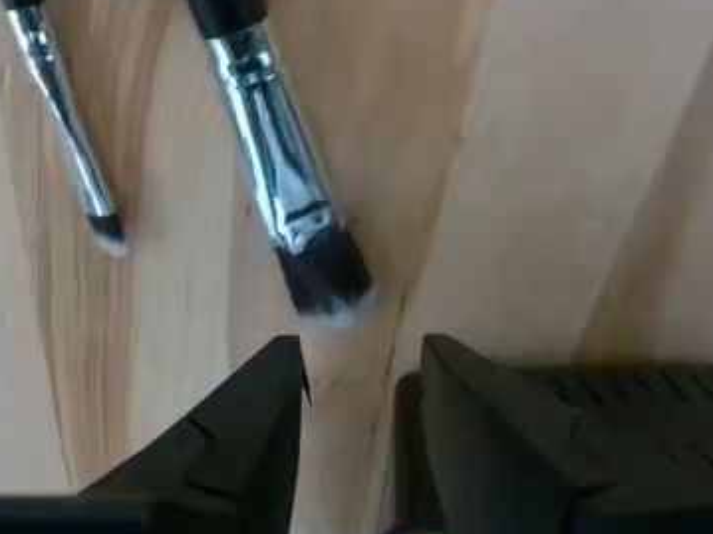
What distance separates the spot at pixel (159, 352) from the spot at pixel (600, 298)? (Unit: centimetres)
Answer: Roughly 10.7 centimetres
I'd like the distance from the camera to the spot at pixel (600, 298). (Unit: centimetres)
Answer: Roughly 15.9 centimetres
How far does the camera sit from the spot at pixel (620, 284)? (Unit: centimetres)
Answer: Roughly 15.7 centimetres
depth from camera for the spot at pixel (215, 477)
(Unit: centimetres)
Answer: Roughly 6.0 centimetres
Distance, the spot at pixel (453, 159) to the spot at pixel (94, 265)? (Unit: centimetres)
Answer: Roughly 8.0 centimetres
